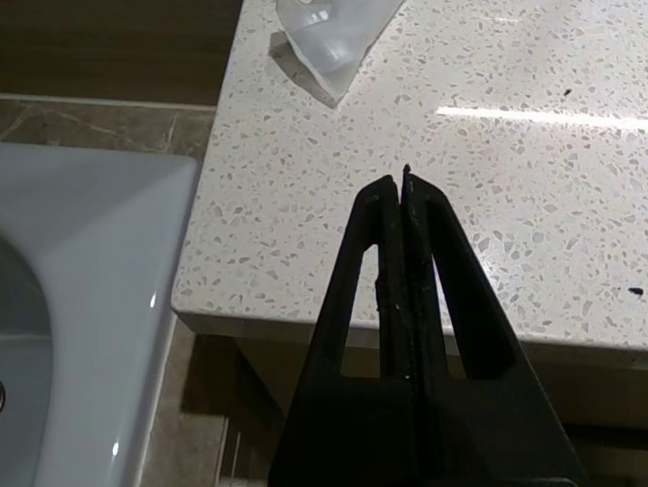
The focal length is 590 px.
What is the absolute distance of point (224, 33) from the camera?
528 millimetres

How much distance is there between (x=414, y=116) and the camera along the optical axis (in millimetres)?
307

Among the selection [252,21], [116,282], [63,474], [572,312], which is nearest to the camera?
[572,312]

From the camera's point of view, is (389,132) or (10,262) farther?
(10,262)

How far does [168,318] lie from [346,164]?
0.287 meters

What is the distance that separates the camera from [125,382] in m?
0.486

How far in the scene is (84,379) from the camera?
1.604 ft

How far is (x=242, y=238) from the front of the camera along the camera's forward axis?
0.925 feet

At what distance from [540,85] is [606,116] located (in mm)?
39

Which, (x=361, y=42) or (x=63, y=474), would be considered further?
(x=63, y=474)

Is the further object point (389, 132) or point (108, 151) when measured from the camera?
point (108, 151)

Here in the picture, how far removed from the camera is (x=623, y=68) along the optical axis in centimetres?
31.7

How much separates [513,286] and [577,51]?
152 mm

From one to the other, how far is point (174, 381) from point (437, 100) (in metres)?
0.335

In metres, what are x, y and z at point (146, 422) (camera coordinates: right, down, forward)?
(-0.145, 0.146, 0.491)

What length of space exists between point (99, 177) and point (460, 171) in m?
0.401

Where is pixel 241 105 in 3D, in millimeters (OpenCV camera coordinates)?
(-44, -74, 314)

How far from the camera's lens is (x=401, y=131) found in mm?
303

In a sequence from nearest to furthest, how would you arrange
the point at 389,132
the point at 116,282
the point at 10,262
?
the point at 389,132 → the point at 116,282 → the point at 10,262

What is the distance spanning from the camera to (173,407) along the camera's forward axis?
501 millimetres

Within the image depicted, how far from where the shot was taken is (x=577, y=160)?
29.1 cm

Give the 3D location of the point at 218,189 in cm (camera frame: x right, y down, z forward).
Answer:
(-5.2, -2.7, 29.3)

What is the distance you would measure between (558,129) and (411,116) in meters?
0.077
